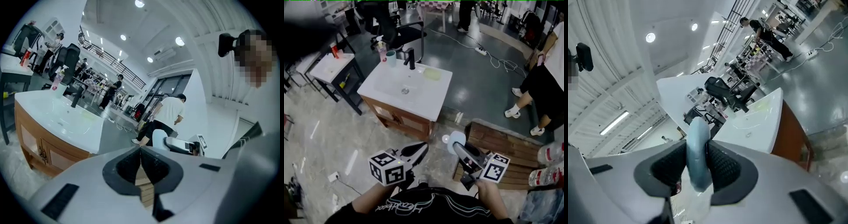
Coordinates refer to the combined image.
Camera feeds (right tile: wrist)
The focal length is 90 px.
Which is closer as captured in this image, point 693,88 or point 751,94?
point 751,94

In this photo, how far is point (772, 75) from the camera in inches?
80.25

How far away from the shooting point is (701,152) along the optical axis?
0.319 feet

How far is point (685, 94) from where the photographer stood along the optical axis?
13.568 feet

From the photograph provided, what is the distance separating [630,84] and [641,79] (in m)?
0.363

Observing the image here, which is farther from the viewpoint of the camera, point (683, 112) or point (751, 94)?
point (683, 112)

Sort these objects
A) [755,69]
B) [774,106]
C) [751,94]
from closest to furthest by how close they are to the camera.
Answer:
1. [774,106]
2. [751,94]
3. [755,69]

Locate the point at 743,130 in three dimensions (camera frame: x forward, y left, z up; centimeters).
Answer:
(57.5, -23.7, -12.6)

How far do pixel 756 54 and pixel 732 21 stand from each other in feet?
15.110

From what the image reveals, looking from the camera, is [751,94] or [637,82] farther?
[637,82]

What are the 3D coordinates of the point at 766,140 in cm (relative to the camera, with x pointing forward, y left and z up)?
(33.8, -24.7, -12.4)

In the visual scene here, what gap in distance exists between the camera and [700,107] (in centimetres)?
319.9

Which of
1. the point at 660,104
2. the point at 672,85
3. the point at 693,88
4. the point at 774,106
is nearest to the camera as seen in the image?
the point at 774,106

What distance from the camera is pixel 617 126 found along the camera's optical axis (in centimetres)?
251.6

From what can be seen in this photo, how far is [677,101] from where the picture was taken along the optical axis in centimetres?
373.3

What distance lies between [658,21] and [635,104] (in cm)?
385.0

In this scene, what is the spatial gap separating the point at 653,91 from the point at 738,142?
3055mm

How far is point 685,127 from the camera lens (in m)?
3.364

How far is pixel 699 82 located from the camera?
489.7cm

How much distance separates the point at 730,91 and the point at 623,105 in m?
2.653

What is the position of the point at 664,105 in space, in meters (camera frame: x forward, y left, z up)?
(3.317, 1.793, 0.256)

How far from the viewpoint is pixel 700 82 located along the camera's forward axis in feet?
16.136

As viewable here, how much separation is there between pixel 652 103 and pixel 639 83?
58.65 inches
